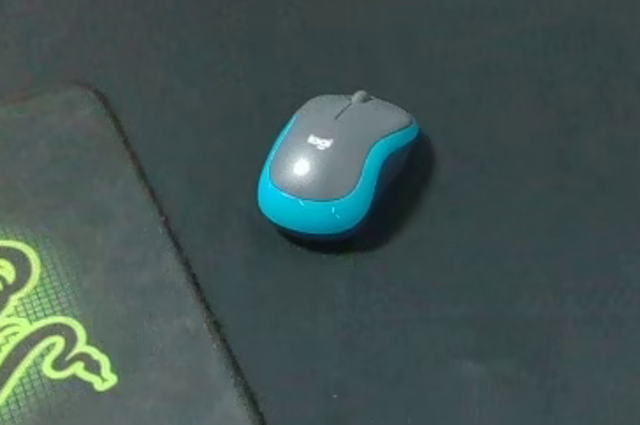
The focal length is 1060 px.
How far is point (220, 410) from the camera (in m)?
0.44
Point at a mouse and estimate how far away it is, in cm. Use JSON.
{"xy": [336, 153], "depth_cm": 48.7}
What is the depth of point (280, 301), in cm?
48.3
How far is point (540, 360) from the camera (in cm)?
45.7
